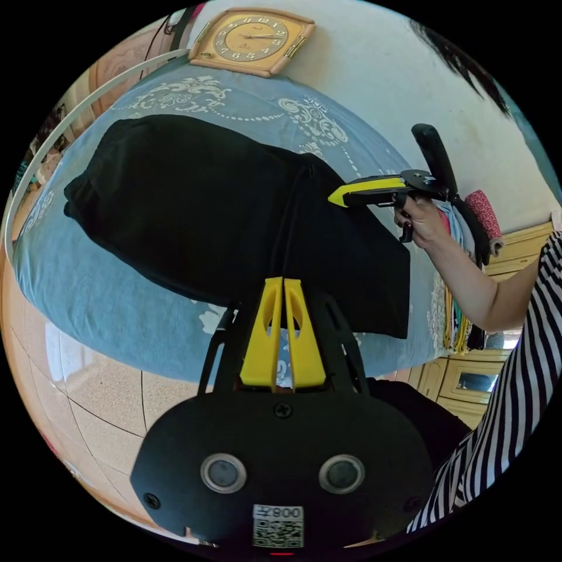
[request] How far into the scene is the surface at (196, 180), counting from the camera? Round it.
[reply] 20 centimeters
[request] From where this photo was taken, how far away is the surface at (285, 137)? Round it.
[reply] 30 centimeters
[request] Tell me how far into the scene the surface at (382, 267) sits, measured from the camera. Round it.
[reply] 35 centimeters
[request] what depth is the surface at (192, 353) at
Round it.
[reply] 20 centimeters
